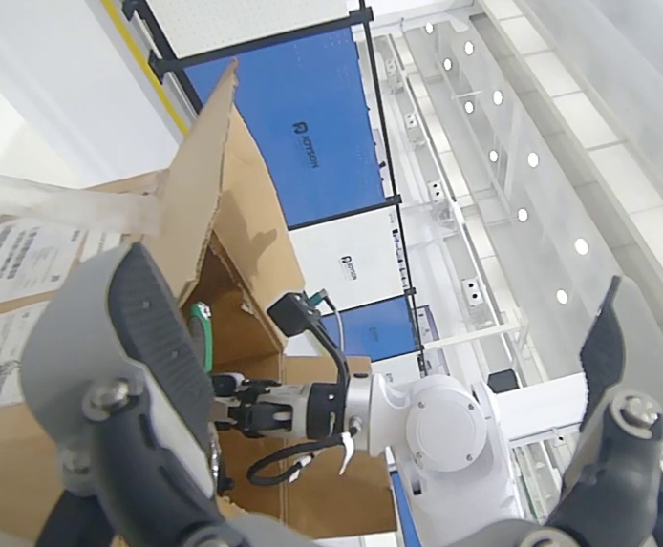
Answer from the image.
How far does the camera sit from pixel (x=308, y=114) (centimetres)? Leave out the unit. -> 273.7
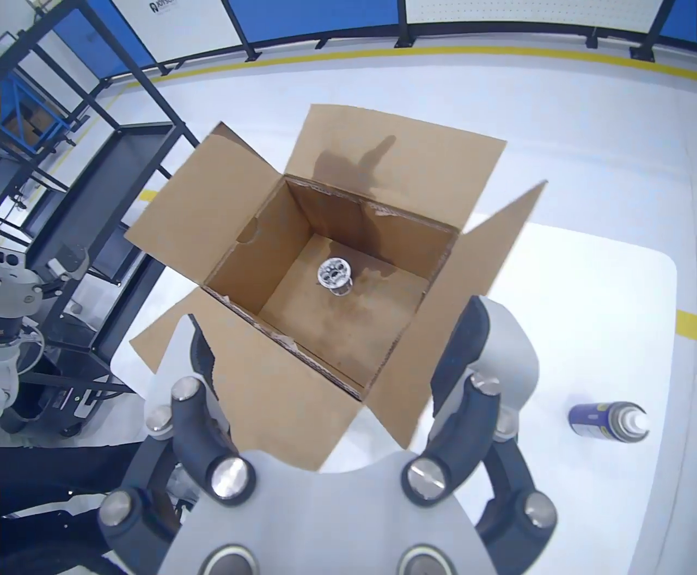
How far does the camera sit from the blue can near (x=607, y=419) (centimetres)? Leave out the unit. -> 26.3
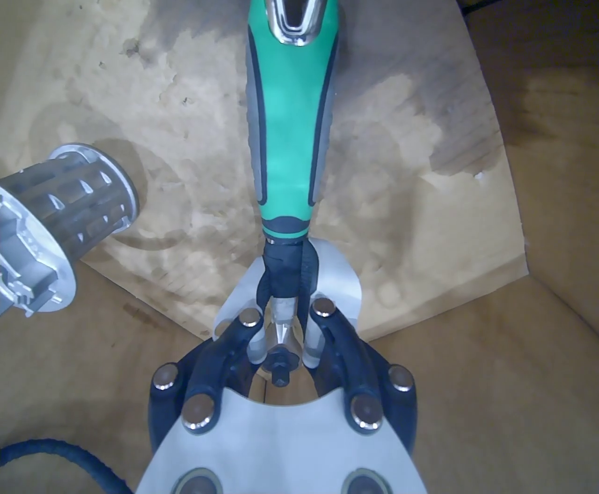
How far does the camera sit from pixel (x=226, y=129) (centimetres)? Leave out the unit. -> 9.3
